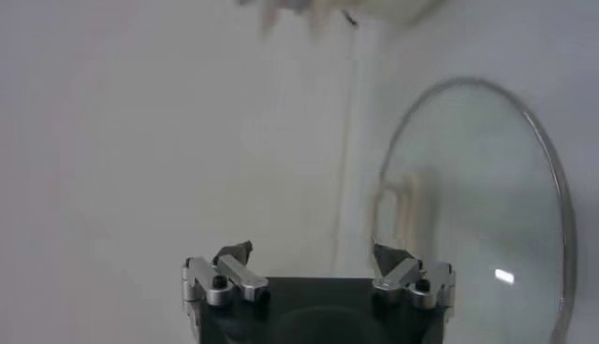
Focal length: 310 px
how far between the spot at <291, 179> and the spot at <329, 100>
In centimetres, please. That's roughly 18.9 centimetres.
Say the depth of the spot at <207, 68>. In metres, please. Approximately 0.612 metres.
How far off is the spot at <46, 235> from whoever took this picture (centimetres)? 56.6 centimetres from the camera.
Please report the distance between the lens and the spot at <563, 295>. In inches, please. Roughly 7.3 inches.
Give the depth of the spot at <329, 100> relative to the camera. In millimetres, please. Estimated at 660 millimetres.
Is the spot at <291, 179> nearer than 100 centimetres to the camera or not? Yes.
